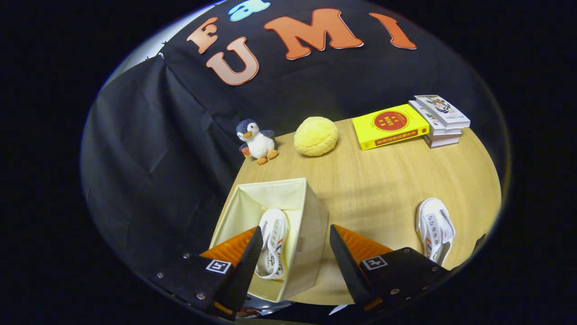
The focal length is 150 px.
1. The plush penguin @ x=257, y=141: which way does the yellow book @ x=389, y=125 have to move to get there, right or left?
left
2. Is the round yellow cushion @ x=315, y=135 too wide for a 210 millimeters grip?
no
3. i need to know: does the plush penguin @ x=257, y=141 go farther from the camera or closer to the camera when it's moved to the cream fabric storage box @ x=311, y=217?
closer
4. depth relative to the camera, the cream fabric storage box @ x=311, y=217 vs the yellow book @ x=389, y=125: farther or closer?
closer
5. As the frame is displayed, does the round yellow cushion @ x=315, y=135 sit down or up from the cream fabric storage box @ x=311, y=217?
up
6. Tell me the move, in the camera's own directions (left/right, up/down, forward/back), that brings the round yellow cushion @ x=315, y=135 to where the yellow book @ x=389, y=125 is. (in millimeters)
right by 239 millimeters; up by 39 millimeters; back by 61 millimeters
